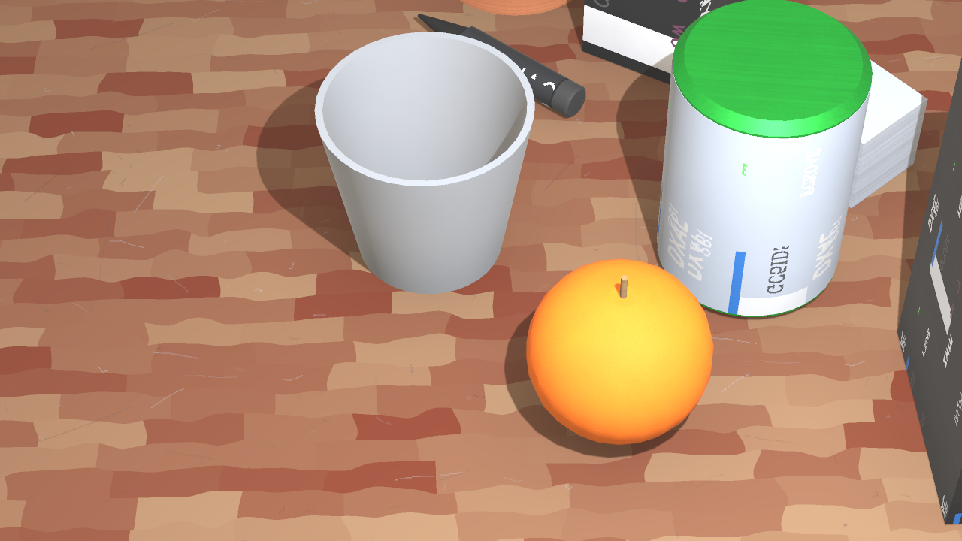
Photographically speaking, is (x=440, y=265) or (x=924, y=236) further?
(x=440, y=265)

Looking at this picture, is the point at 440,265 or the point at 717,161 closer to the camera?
the point at 717,161

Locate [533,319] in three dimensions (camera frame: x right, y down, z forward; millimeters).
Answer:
(19, 18, 743)

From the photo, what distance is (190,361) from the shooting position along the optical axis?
786 mm

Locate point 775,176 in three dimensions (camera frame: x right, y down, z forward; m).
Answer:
(0.108, -0.034, 0.732)

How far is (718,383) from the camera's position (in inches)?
30.57

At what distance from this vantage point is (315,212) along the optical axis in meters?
0.838

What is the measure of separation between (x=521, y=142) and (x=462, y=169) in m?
0.080

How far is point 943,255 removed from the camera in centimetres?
71.5

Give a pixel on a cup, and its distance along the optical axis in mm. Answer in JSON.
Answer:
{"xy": [426, 135], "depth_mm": 826}

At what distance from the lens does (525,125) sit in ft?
2.500

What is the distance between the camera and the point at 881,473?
2.454 feet

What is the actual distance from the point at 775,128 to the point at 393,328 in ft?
0.586

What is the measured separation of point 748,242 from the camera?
760 mm

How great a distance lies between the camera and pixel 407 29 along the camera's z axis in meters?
0.912

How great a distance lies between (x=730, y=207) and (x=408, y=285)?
0.138 metres

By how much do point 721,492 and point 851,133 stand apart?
0.465 ft

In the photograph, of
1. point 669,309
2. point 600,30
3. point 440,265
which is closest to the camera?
point 669,309
